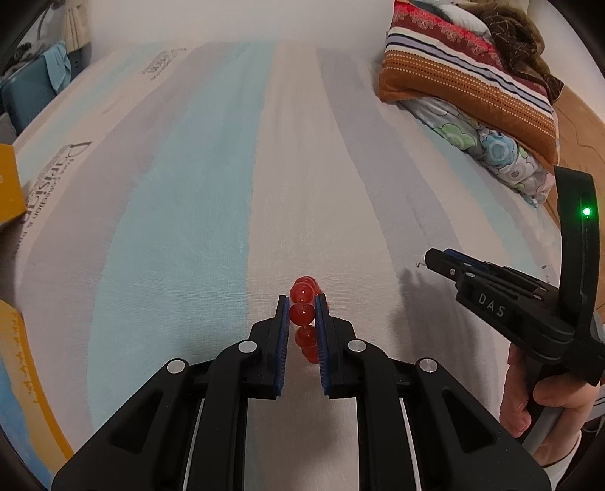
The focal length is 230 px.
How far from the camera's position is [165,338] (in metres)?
0.151

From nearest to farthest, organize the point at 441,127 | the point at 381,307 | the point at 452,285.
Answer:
the point at 381,307 < the point at 452,285 < the point at 441,127

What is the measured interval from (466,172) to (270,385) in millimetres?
644

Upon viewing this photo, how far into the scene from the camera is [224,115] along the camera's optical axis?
0.344 meters

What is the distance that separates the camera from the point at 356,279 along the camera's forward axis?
21.9 centimetres

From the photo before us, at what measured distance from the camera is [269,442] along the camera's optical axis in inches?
4.97

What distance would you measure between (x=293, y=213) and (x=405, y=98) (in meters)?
0.596

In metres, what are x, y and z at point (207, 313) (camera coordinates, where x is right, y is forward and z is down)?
(-0.075, 0.171, 0.052)

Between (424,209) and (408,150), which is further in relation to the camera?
(408,150)

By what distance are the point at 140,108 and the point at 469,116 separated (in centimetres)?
86.6

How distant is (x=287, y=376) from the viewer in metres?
0.158

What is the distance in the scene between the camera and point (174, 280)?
7.01 inches

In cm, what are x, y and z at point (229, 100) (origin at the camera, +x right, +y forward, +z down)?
(-14.2, 38.1, -29.6)

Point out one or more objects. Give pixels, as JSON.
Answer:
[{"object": "floral quilt", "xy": [492, 147]}, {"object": "red bead bracelet", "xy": [303, 314]}, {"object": "striped pillow", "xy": [465, 76]}]

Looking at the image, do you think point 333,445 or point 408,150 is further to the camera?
point 408,150

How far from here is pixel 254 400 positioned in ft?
0.467

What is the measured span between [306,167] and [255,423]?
11.57 inches

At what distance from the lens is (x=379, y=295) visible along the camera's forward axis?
0.214 meters
